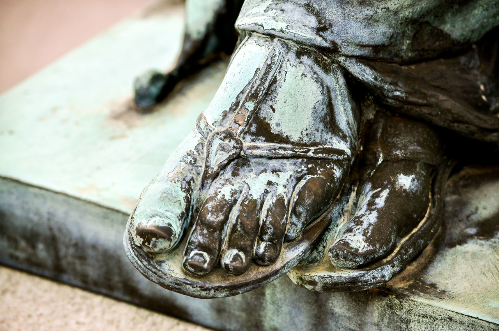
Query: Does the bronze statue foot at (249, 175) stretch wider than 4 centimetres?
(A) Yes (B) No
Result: (A) Yes
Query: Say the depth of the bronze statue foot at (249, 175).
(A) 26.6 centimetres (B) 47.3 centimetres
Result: (B) 47.3 centimetres
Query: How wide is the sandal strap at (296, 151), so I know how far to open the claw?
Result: 0.7 centimetres
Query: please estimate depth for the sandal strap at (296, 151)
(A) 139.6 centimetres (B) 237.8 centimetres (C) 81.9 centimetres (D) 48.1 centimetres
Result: (D) 48.1 centimetres
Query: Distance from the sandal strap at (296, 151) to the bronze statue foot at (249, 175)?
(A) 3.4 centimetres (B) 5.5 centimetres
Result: (A) 3.4 centimetres
